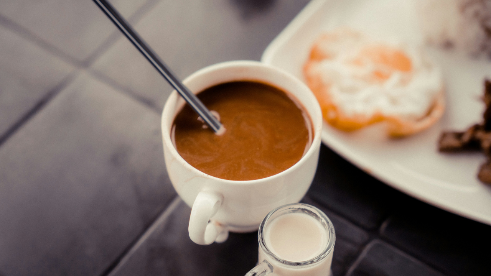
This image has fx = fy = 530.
From where this photo was taken, how far away is the white ceramic cup at (x=238, y=194)? Report lengths in cm. It's 24.4 cm away.
Please tell me whether the brown coffee at (x=246, y=132) or the spot at pixel (x=16, y=16) is farther from the camera. The spot at pixel (x=16, y=16).
How far is the spot at pixel (x=320, y=49) from where the picture was taken? Report lengths in cm. 36.1 cm.
